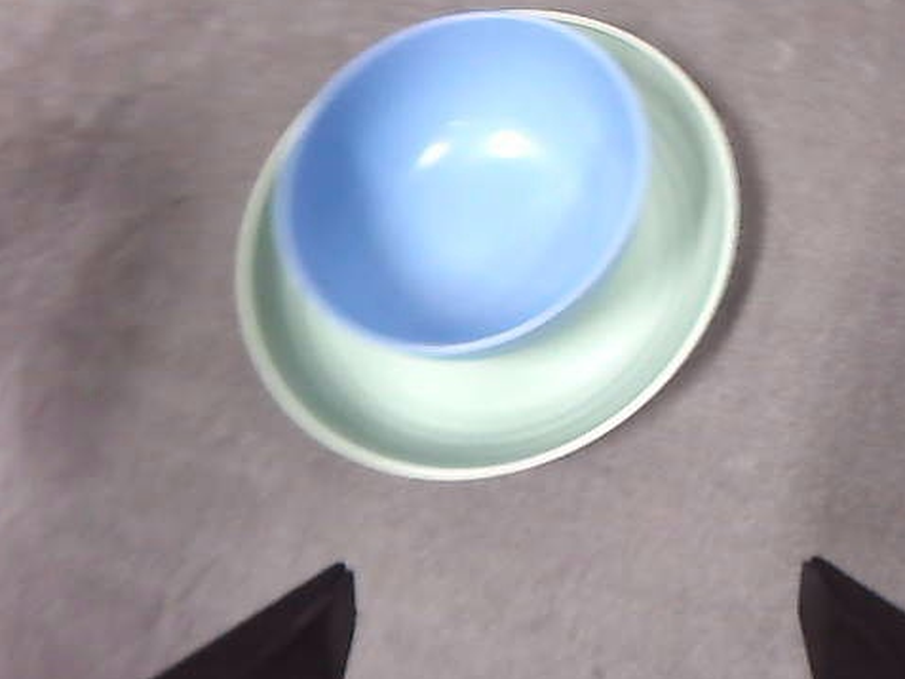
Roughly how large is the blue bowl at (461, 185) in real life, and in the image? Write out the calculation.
Real size ≈ 13.6 cm
Opposite edges: (385, 341), (546, 19)
Size in the image = √((546 − 385)² + (341 − 19)²) = 360 px
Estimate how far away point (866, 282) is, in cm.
32.6
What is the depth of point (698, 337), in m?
0.31
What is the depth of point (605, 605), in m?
0.31
